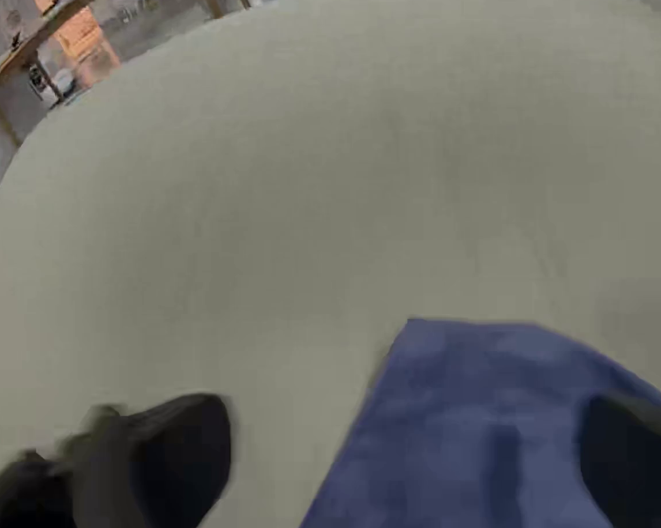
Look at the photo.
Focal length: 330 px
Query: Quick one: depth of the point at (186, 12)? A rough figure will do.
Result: ~2787 mm
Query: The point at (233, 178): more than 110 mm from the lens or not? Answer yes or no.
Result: yes
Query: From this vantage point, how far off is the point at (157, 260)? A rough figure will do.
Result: ~227 mm
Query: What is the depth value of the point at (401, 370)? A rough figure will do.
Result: ~144 mm
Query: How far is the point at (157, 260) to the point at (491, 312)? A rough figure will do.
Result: ~224 mm
